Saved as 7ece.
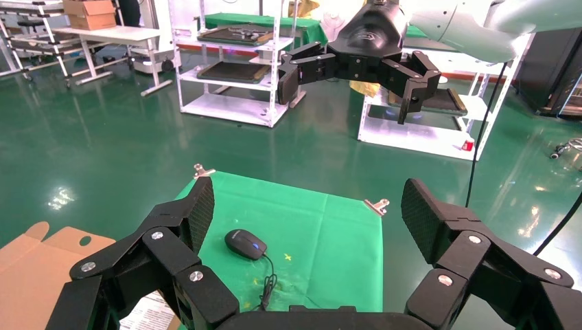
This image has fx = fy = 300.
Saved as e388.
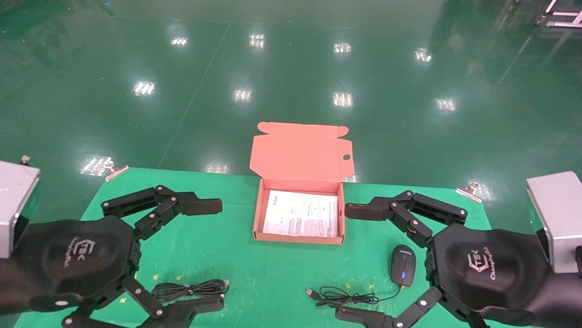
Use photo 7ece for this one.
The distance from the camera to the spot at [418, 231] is 13.9 cm.
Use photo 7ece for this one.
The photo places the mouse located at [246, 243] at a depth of 73.1 cm.
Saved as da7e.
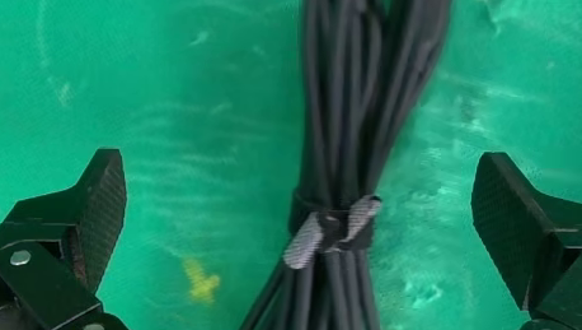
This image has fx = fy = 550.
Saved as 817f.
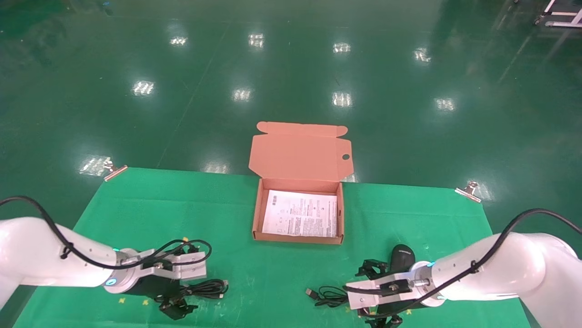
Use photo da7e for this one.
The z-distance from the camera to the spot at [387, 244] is 17.8 cm.
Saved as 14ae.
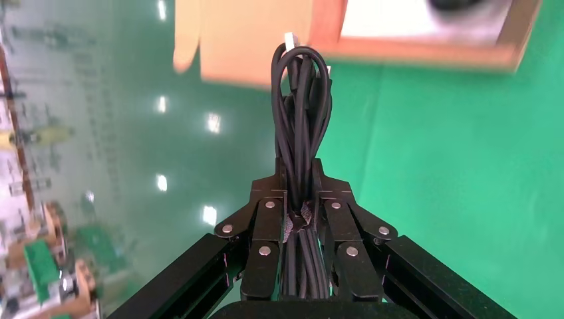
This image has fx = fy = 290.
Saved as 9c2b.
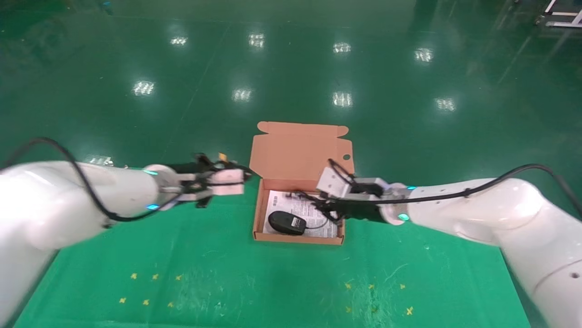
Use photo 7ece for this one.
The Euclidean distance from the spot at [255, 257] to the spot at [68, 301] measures 67.1 cm.
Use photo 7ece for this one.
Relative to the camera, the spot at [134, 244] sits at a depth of 10.2 cm.
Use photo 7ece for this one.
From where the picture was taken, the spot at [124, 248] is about 10.0 cm away.
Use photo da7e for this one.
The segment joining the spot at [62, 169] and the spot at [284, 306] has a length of 8.6 cm.
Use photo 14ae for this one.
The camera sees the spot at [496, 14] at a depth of 22.7 cm.
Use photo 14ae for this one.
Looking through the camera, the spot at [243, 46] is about 41.2 cm away.
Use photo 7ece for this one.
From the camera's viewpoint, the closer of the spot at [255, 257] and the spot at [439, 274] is the spot at [439, 274].
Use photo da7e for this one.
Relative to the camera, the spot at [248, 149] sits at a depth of 17.5 cm.
